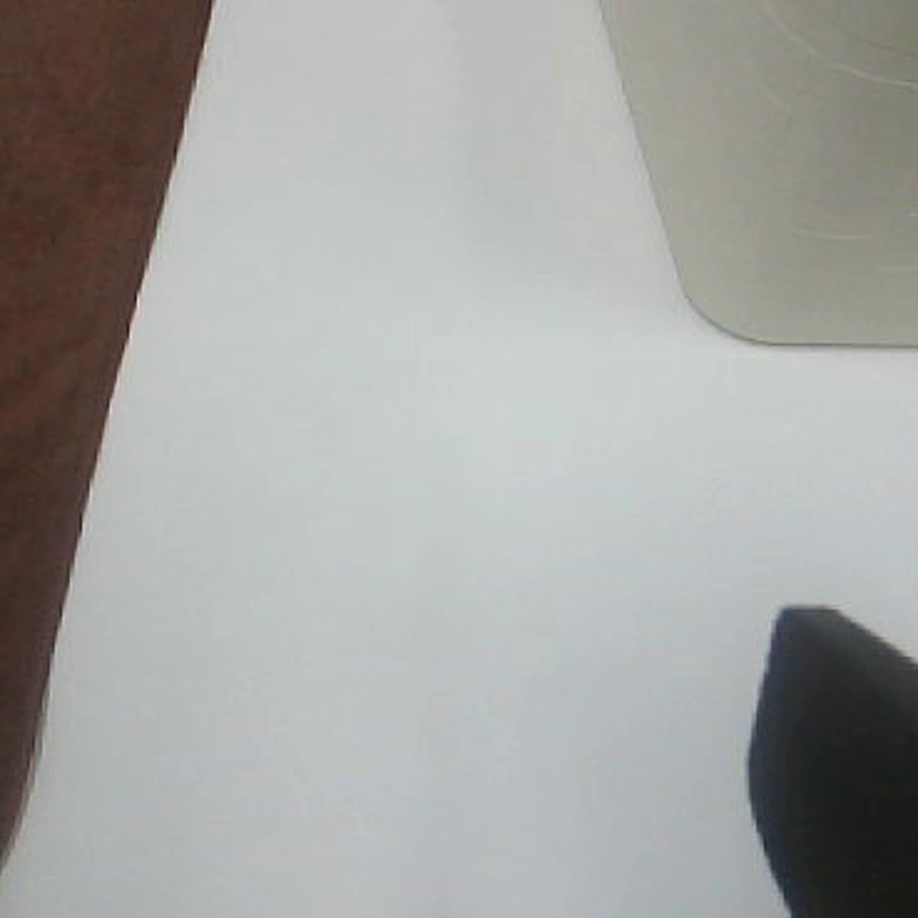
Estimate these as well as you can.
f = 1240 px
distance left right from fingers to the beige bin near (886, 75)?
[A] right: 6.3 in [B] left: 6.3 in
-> [A] right: 6.3 in
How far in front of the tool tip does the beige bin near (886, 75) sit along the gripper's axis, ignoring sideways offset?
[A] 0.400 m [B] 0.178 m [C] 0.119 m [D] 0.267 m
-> [D] 0.267 m
